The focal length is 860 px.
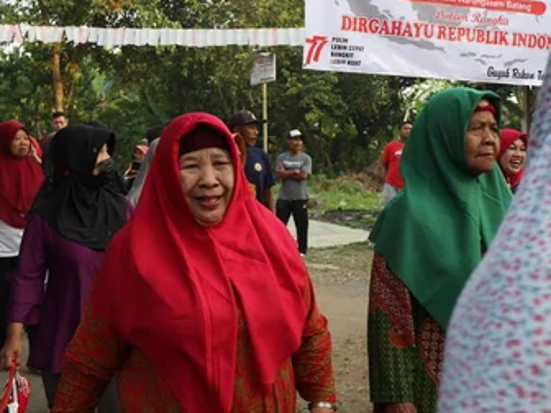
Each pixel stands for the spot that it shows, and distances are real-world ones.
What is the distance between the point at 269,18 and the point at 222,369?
22.9 m

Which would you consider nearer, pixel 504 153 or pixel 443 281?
pixel 443 281

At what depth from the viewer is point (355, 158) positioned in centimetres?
3307

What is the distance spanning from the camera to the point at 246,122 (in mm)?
7543

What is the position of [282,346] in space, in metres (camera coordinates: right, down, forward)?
(0.02, 0.42, 2.55)

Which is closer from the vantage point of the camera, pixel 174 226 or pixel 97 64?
pixel 174 226

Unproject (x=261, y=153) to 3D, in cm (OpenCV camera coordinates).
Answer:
(-16, -61, 999)

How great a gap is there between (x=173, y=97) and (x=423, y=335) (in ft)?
100

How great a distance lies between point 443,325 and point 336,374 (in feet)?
11.5

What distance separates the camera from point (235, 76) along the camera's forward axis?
28.0 m

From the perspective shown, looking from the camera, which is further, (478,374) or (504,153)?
(504,153)

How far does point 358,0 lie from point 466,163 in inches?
172

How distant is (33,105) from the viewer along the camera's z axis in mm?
25053

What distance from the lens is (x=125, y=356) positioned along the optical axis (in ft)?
8.55

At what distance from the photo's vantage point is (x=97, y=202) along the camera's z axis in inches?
165

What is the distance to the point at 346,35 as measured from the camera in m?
7.02

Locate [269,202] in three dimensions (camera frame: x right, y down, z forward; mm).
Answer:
(-63, -46, 9921)

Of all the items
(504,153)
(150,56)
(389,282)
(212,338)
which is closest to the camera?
(212,338)

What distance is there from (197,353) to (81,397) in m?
0.44

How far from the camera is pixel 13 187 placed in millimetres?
5978

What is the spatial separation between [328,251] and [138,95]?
27533 mm

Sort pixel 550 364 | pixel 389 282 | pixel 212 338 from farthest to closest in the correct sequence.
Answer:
1. pixel 389 282
2. pixel 212 338
3. pixel 550 364

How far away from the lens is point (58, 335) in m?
3.97
